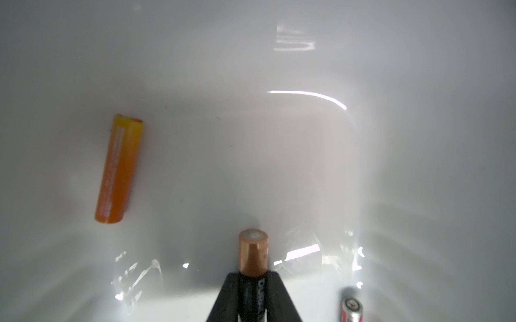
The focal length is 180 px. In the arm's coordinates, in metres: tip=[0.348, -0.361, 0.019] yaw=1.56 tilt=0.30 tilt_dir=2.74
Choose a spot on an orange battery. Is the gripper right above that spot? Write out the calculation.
Orange battery: pixel (128, 128)
Spot straight below the gripper: (253, 273)
Offset right in the picture ~ -0.050 m
Offset up in the picture ~ 0.070 m
Picture right, in the arm's axes = (cos(yaw), sin(yaw)) = (cos(1.56), sin(1.56)) = (0.011, 1.000)
Picture up, in the arm's axes = (-sin(yaw), cos(yaw)) = (-1.000, 0.011)
Move = offset right * picture right + offset up * picture up = -0.050 * (0.011, 1.000) + 0.070 * (-1.000, 0.011) = (-0.071, -0.049) m
New position = tip + move = (0.348, -0.361) + (-0.071, -0.049) = (0.277, -0.410) m
Distance to move = sqrt((-0.071)**2 + (-0.049)**2) = 0.086 m
Lined up (within 0.02 m)? 0.086 >= 0.02, so no
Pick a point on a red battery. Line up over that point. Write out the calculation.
Red battery: pixel (352, 306)
Spot straight below the gripper: (253, 273)
Offset right in the picture ~ 0.057 m
Offset up in the picture ~ -0.024 m
Picture right, in the arm's axes = (cos(yaw), sin(yaw)) = (cos(1.56), sin(1.56)) = (0.011, 1.000)
Picture up, in the arm's axes = (-sin(yaw), cos(yaw)) = (-1.000, 0.011)
Move = offset right * picture right + offset up * picture up = 0.057 * (0.011, 1.000) + (-0.024) * (-1.000, 0.011) = (0.025, 0.057) m
New position = tip + move = (0.348, -0.361) + (0.025, 0.057) = (0.373, -0.304) m
Distance to move = sqrt(0.025**2 + 0.057**2) = 0.062 m
Lined up to begin with (within 0.02 m)? 0.062 >= 0.02, so no
